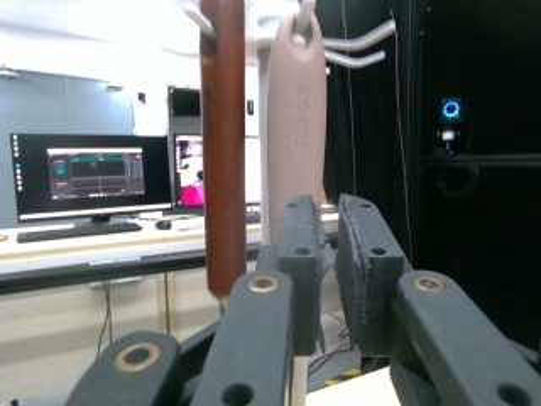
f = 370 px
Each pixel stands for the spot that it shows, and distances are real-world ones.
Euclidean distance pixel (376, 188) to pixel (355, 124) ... 0.26 m.
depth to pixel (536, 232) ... 1.13 m.
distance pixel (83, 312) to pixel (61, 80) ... 3.15 m.
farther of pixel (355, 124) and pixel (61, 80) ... Pixel (61, 80).
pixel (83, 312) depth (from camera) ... 1.29 m.
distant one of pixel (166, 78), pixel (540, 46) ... Pixel (166, 78).
